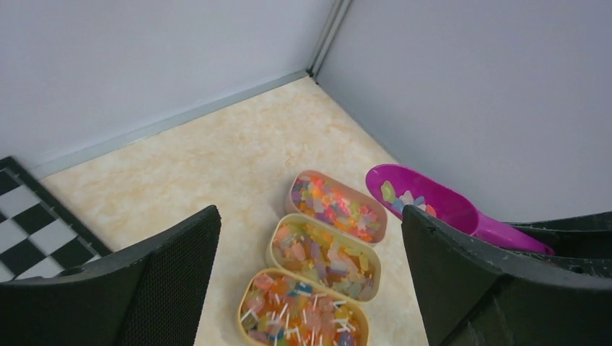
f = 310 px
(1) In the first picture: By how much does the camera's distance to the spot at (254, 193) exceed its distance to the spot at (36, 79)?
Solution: Approximately 184 mm
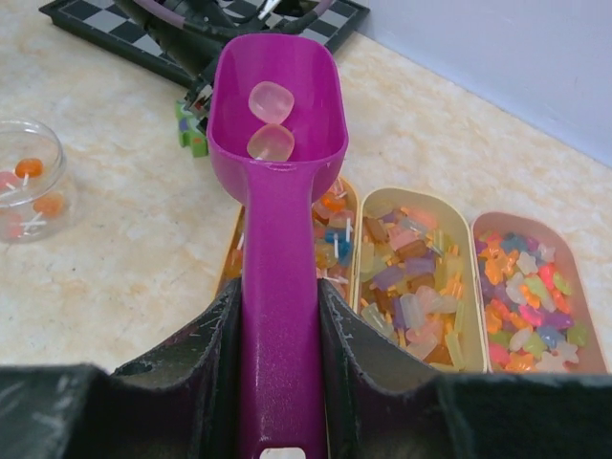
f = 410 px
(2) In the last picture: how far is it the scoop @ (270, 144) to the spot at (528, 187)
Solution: Approximately 401 mm
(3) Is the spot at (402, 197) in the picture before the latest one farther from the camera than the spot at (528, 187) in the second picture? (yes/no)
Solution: No
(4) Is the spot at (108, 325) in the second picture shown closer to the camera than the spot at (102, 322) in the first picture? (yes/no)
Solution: No
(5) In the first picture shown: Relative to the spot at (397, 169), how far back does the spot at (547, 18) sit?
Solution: Approximately 200 mm
